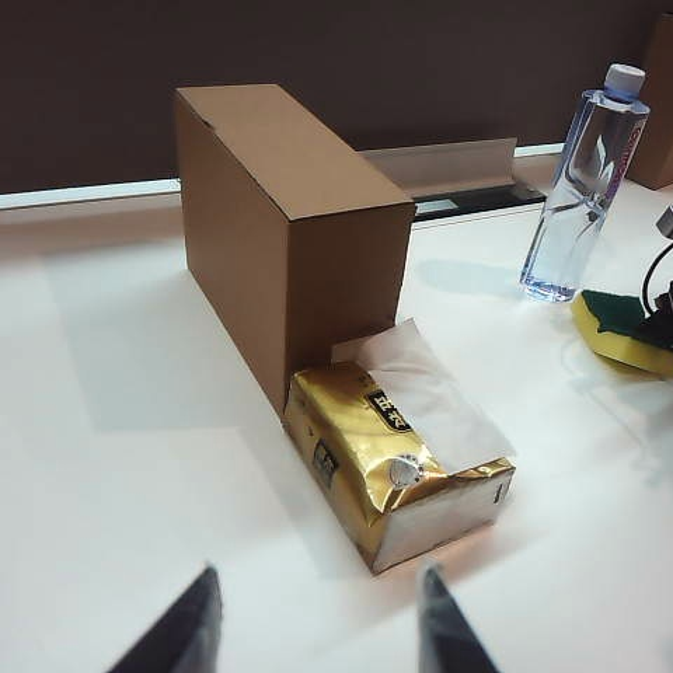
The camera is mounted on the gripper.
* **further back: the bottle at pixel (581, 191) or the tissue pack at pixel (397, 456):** the bottle
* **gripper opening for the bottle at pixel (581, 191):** 0.06 metres
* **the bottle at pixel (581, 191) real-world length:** 0.23 metres
